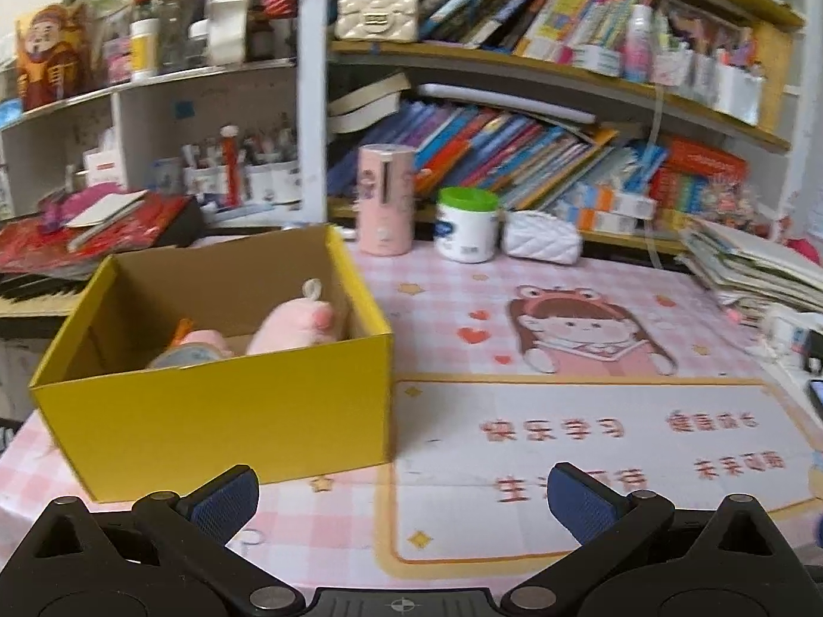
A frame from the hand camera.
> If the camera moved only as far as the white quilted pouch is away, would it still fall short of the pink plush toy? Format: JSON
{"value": "no"}
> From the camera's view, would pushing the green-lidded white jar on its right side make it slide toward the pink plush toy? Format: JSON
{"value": "yes"}
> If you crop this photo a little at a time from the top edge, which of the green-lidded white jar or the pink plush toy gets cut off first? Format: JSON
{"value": "the green-lidded white jar"}
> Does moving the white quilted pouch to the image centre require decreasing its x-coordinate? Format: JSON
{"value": "yes"}
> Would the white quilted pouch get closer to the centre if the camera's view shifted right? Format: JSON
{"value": "yes"}
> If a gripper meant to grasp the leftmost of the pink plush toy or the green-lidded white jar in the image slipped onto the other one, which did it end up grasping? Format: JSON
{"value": "the green-lidded white jar"}
